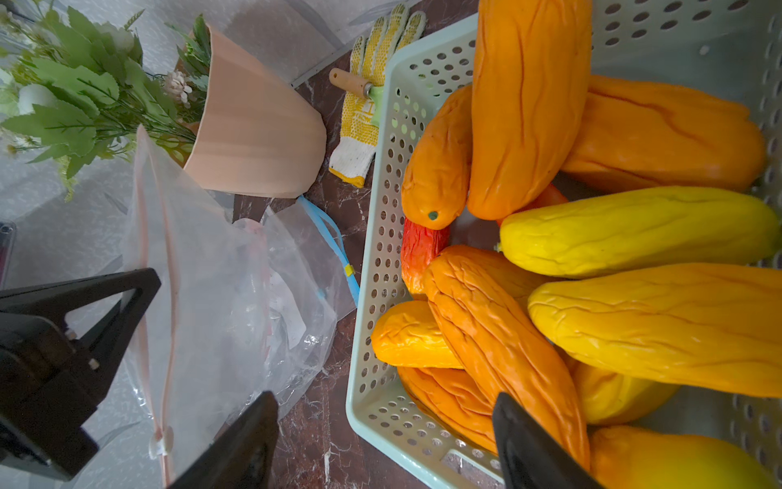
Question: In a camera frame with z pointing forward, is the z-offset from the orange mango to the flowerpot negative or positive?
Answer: positive

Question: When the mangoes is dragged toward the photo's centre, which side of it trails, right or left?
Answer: right

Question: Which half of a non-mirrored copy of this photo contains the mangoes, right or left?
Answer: right

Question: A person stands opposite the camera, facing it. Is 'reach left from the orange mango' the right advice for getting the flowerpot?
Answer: no

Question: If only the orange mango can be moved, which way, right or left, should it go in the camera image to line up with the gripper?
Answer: left

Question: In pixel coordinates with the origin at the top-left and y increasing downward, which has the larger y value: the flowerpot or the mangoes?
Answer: the mangoes

